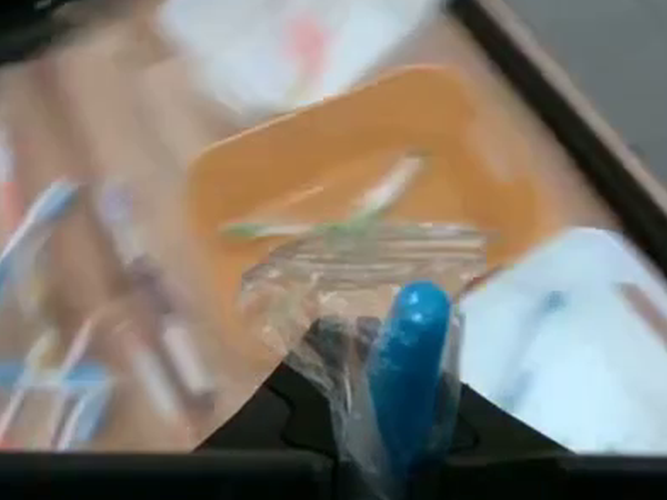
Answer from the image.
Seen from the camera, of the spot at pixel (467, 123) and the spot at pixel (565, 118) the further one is the spot at pixel (565, 118).
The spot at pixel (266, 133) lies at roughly 0.353 m from the camera.
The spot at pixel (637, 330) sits 0.340 m from the camera.
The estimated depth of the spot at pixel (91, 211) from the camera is 0.410 m.
